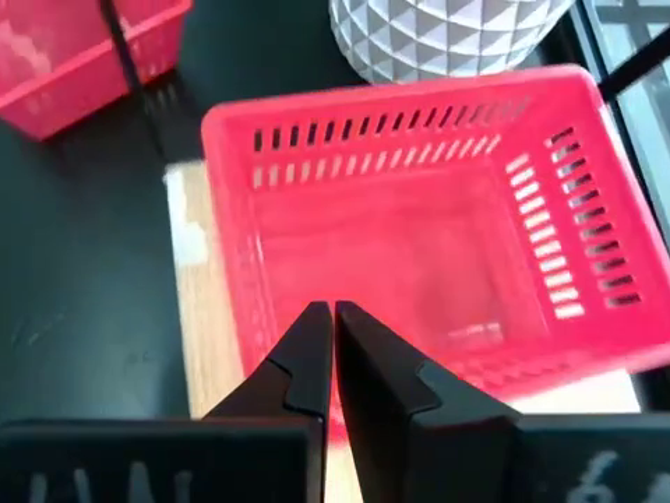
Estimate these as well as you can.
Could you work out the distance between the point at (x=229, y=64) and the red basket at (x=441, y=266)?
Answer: about 17 cm
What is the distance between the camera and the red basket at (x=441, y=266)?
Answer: about 22 cm
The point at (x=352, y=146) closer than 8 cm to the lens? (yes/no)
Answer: no
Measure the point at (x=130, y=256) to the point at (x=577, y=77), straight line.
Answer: about 22 cm
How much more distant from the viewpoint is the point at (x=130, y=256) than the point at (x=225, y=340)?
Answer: about 4 cm
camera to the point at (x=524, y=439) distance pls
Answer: about 4 cm
